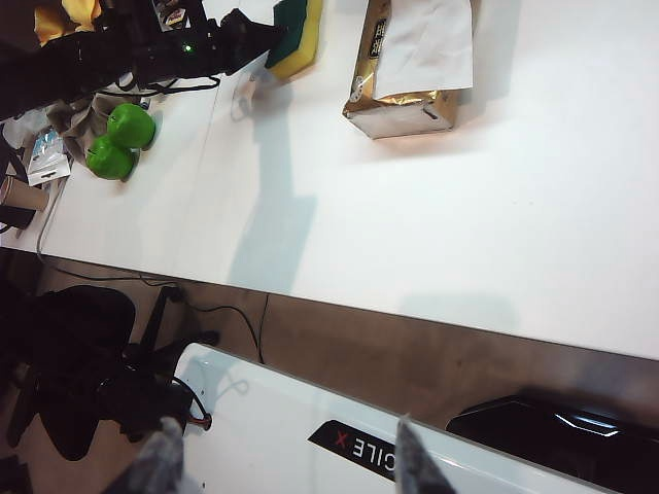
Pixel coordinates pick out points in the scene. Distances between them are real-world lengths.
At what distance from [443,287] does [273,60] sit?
1.299 feet

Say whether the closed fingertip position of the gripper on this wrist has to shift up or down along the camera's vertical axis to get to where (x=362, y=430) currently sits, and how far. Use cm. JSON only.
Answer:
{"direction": "down", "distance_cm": 12.8}

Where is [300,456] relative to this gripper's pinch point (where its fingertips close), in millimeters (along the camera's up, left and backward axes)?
(-168, 25, -361)

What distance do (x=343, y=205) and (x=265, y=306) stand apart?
1.34 meters

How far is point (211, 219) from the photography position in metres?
0.68

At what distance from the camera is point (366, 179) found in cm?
49.1

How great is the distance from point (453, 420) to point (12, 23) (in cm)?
200.5

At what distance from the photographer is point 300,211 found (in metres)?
0.55

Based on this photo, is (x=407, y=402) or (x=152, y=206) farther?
(x=407, y=402)

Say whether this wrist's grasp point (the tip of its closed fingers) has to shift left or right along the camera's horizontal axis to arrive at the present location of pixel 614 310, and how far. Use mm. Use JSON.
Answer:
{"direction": "right", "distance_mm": 193}

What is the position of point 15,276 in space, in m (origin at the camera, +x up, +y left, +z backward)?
(-0.209, 2.162, -3.180)

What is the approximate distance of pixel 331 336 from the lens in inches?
60.17

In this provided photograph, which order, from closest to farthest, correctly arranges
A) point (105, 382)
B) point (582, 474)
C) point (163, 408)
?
point (105, 382) < point (163, 408) < point (582, 474)

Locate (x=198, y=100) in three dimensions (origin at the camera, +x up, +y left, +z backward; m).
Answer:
(0.248, 0.234, -0.802)

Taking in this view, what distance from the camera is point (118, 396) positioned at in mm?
501

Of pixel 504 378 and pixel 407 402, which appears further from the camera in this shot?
pixel 407 402

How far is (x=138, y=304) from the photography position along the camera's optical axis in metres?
2.38

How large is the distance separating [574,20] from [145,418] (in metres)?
0.56

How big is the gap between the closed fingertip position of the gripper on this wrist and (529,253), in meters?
0.31

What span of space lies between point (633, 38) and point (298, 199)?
0.35 meters

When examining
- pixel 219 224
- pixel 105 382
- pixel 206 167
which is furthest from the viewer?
pixel 206 167

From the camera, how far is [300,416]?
0.47 m

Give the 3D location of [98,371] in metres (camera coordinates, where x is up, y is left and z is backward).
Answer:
(-0.133, 0.250, -0.496)

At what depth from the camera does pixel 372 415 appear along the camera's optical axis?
41.8cm

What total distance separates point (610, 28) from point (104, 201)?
93.6 cm

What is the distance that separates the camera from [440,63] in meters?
0.40

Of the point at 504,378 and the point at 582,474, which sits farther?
the point at 504,378
